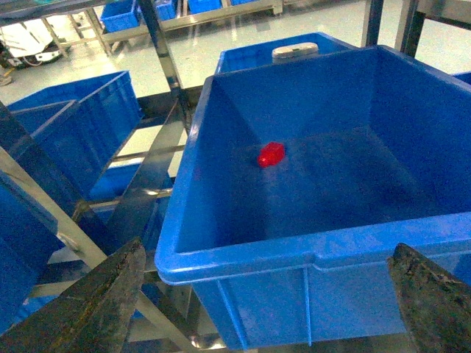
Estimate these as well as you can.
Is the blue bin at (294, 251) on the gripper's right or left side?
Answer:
right
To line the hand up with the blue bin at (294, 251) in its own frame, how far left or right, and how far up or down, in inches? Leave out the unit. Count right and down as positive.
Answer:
[1.0, 2.8]
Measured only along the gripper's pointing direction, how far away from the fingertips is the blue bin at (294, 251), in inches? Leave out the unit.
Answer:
2.9
